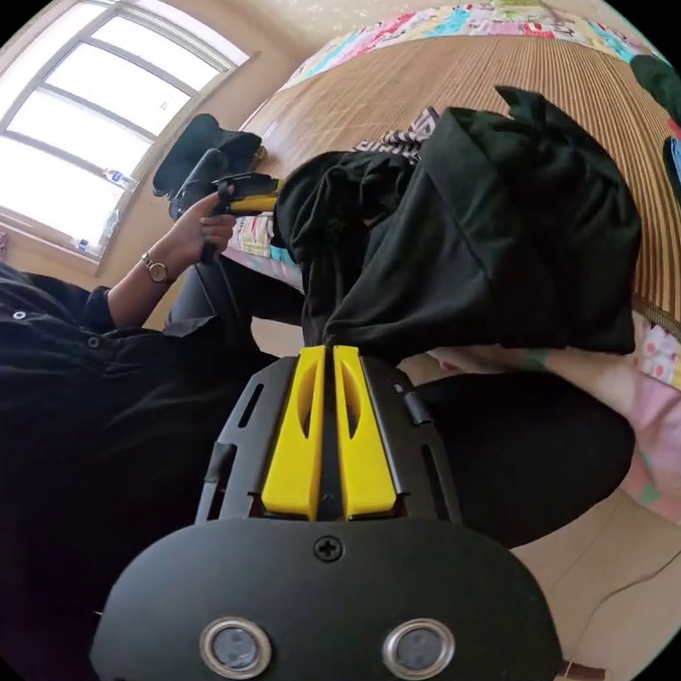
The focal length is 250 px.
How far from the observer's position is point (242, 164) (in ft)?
1.974

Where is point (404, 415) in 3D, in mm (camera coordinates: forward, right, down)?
(83, 22, 26)

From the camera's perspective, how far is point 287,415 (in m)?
0.082

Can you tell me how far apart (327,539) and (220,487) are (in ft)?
0.116

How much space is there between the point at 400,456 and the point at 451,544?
0.099ft

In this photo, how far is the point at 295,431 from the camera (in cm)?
7.6

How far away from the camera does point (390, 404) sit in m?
0.086

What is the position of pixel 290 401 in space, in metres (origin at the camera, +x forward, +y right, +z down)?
(0.088, -0.018, 0.022)

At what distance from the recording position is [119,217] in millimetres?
1257

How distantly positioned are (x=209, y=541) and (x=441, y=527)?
5.2 centimetres

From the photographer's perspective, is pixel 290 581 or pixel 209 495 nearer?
pixel 290 581

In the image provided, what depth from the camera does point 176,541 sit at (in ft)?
0.124

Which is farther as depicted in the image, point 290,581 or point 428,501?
point 428,501

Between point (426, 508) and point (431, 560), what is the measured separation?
16 mm

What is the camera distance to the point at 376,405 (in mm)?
86

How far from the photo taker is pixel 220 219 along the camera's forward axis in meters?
0.333

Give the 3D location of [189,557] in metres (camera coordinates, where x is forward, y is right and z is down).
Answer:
(0.035, -0.032, 0.047)

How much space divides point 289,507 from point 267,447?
2.0cm

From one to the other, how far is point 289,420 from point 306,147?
59.9cm

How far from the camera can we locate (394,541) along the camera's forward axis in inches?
1.68
